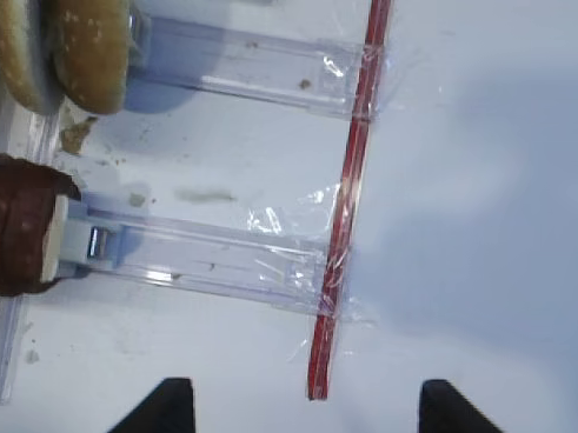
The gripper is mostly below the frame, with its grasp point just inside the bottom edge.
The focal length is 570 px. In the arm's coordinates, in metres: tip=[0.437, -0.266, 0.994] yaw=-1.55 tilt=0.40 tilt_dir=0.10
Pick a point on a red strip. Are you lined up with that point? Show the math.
Red strip: at (347, 199)
Spot straight below the gripper: (316, 334)
Error right in the image ≈ 0.017 m
Error up in the image ≈ 0.073 m
Image right, in the arm's axes = (cos(yaw), sin(yaw)) = (cos(-1.55), sin(-1.55)) = (0.021, -1.000)
Image up, in the arm's axes = (-sin(yaw), cos(yaw)) = (1.000, 0.021)
Move = error right × image right + error up × image up = 0.017 × (0.021, -1.000) + 0.073 × (1.000, 0.021) = (0.073, -0.015) m
Goal = tip + move = (0.437, -0.266) + (0.073, -0.015) = (0.510, -0.281) m
Length of the move = √(0.073² + (-0.015)²) = 0.075 m
Lined up (within 0.02 m)? 0.075 ≥ 0.02, so no
